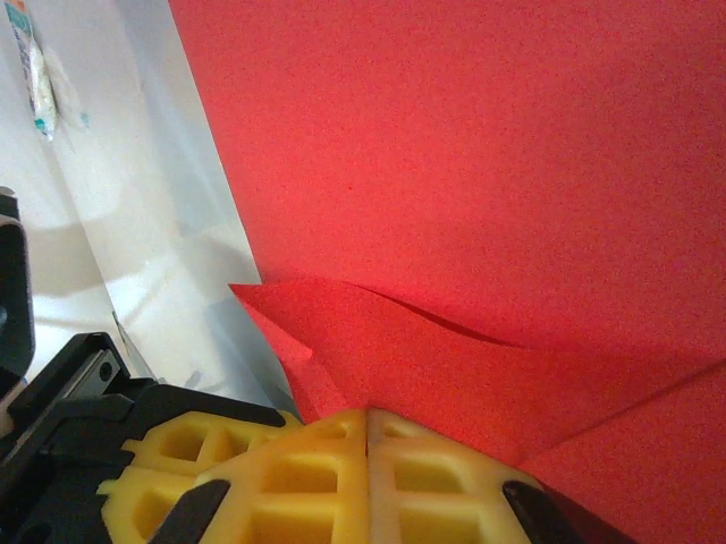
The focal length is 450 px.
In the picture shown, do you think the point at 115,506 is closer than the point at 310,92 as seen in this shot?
No

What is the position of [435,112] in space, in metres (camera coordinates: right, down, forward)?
(0.009, -0.019, 0.054)

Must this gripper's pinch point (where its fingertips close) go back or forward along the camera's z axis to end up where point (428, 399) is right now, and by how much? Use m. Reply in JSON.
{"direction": "back", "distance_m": 0.018}

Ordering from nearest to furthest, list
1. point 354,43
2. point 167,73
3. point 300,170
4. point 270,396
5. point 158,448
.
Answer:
1. point 354,43
2. point 300,170
3. point 158,448
4. point 167,73
5. point 270,396

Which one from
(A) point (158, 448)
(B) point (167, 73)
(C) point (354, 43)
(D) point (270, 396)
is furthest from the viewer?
(D) point (270, 396)

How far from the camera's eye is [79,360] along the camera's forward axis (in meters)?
0.14

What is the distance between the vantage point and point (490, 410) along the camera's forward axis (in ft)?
0.21

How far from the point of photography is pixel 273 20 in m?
0.08

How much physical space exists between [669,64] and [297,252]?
0.247ft

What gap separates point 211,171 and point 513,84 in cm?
10.2

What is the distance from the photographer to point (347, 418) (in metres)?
0.09

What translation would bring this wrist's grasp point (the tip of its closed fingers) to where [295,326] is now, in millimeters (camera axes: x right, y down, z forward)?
(-17, -21, 10)

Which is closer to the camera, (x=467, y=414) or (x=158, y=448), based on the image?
(x=467, y=414)

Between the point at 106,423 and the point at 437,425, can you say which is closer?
the point at 437,425

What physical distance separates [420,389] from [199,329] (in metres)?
0.17

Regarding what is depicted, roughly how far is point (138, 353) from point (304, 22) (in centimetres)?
55.0

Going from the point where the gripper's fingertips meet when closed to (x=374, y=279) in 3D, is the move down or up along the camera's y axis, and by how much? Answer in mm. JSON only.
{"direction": "up", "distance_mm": 32}

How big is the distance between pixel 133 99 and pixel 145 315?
0.781 ft

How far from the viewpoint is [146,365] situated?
50.3 cm

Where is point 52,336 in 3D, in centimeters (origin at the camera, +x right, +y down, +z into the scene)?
(-41.8, 8.7, 59.9)

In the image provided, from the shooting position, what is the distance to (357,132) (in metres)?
0.07

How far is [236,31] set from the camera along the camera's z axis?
8.7 cm

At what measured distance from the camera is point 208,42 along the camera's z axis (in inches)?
3.91

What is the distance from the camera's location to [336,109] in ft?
0.23

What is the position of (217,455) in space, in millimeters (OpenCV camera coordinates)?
(-36, 46, 111)

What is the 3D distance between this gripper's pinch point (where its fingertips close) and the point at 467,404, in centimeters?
3.3

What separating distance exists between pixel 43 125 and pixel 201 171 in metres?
0.31
